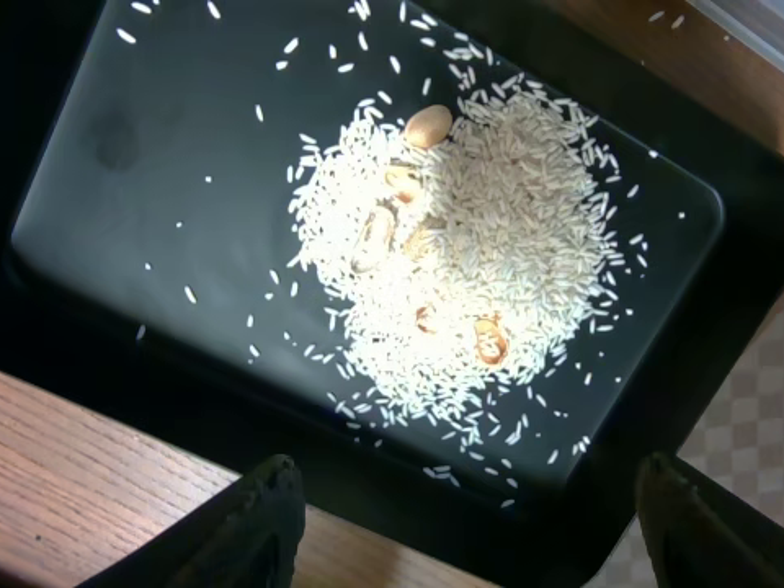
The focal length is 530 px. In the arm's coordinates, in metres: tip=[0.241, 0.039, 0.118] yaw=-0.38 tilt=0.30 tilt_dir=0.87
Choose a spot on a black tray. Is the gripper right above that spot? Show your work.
Black tray: at (49, 334)
Going straight down, the gripper lands at: (434, 324)
Error right in the image: about -0.146 m
Error up in the image: about -0.002 m
Image right, in the arm's axes = (cos(yaw), sin(yaw)) = (cos(-0.38), sin(-0.38)) = (0.929, -0.371)
Image up, in the arm's axes = (-sin(yaw), cos(yaw)) = (0.371, 0.929)
Move = error right * image right + error up * image up = -0.146 * (0.929, -0.371) + (-0.002) * (0.371, 0.929) = (-0.136, 0.052) m
Target = tip + move = (0.241, 0.039) + (-0.136, 0.052) = (0.105, 0.091) m
Distance to move = sqrt((-0.136)^2 + 0.052^2) = 0.146 m
Lined up (within 0.02 m)? 0.146 >= 0.02, so no
